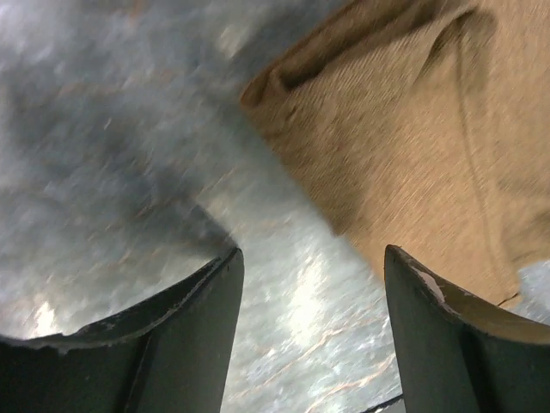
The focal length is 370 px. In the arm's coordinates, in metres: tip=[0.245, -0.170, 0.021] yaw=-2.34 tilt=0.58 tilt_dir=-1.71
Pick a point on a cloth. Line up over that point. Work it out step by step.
Cloth: at (430, 111)
Spot straight below the gripper: (294, 234)
Offset right in the image ≈ 0.057 m
Offset up in the image ≈ 0.049 m
Image right, in the arm's axes = (cos(yaw), sin(yaw)) = (cos(-2.34), sin(-2.34)) = (-0.696, -0.718)
Image up, in the arm's axes = (-sin(yaw), cos(yaw)) = (0.718, -0.696)
Move = offset right × image right + offset up × image up = 0.057 × (-0.696, -0.718) + 0.049 × (0.718, -0.696) = (-0.004, -0.075) m
Goal = tip + move = (0.245, -0.170) + (-0.004, -0.075) = (0.241, -0.245) m
Length of the move = √((-0.004)² + (-0.075)²) = 0.075 m
Lined up before the move (within 0.02 m)? 0.075 ≥ 0.02, so no
